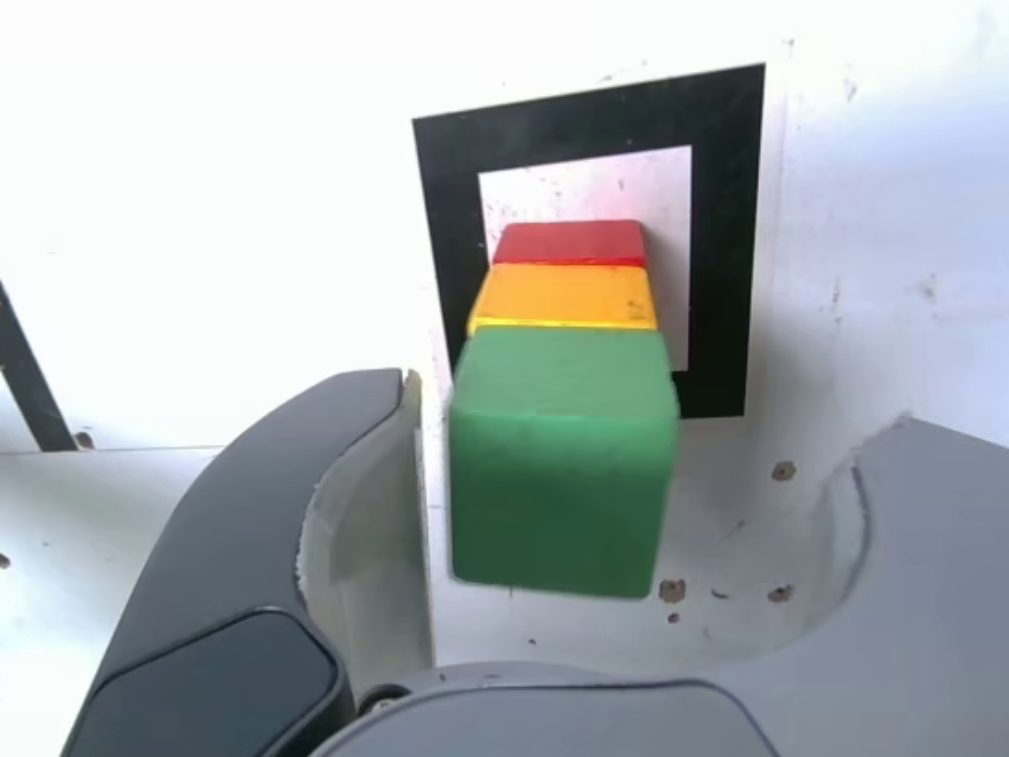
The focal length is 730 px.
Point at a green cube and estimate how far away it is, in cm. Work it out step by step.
Location: (562, 412)
Edge pixels: (449, 456), (672, 465)
Apparent size = sqrt((672 - 449)^2 + (465 - 456)^2) = 223 px
Real size: about 3.7 cm
Distance from the camera = focal length * real size / apparent size = 730 * 3.7 / 223 = 12.1 cm
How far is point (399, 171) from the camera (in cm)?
22.6
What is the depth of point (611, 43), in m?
0.196
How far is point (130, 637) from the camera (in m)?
0.074
